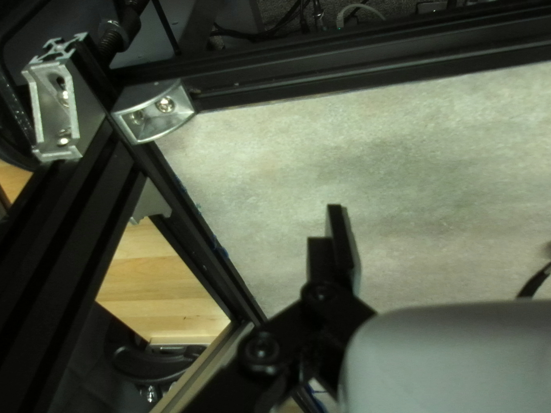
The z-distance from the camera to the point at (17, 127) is 19.2 cm.
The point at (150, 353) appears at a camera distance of 46.1 cm.
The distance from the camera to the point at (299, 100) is 19.1 cm.
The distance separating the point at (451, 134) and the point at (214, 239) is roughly 16.7 cm.
